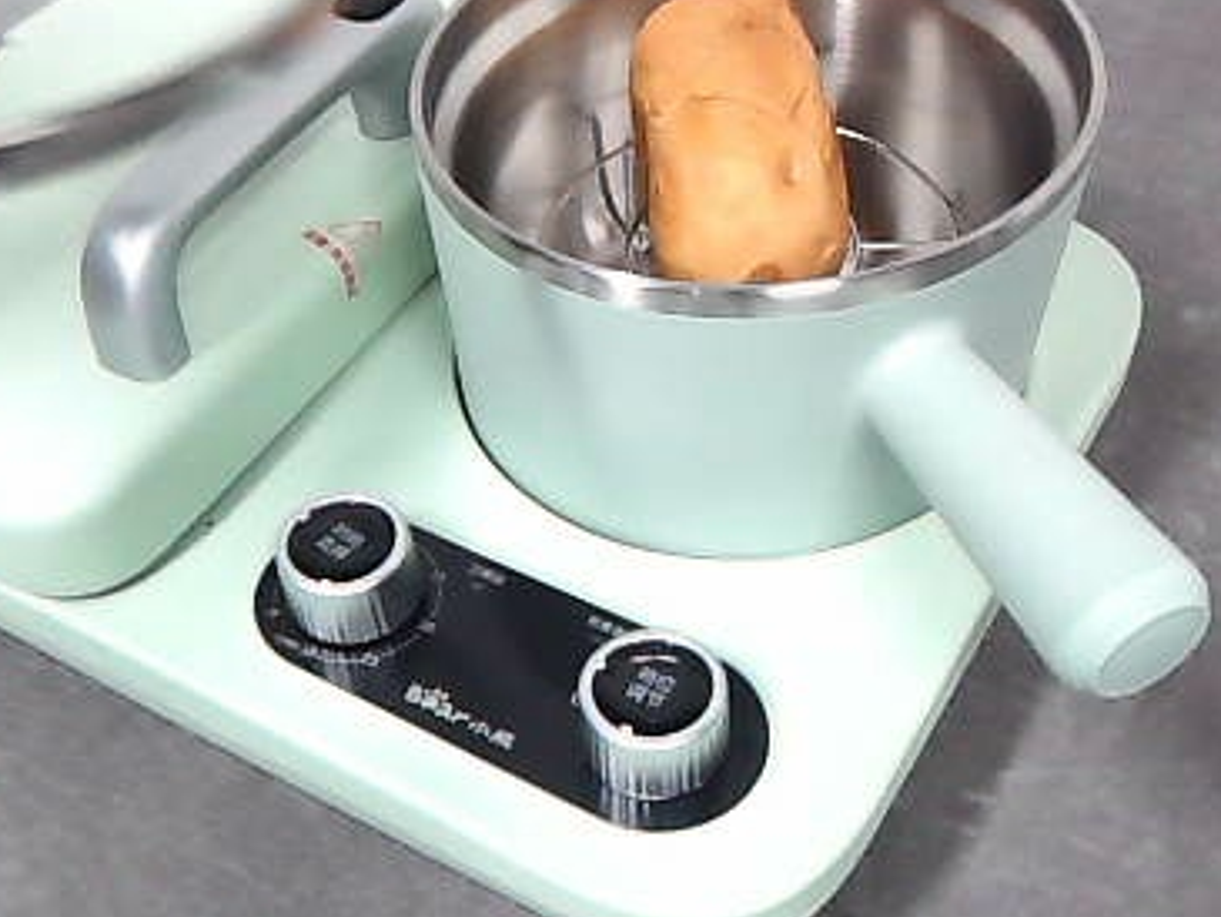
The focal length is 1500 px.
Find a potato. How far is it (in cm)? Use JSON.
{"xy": [740, 128], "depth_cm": 34.8}
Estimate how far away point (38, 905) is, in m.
0.391
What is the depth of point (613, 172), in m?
0.401
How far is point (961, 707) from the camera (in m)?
0.404
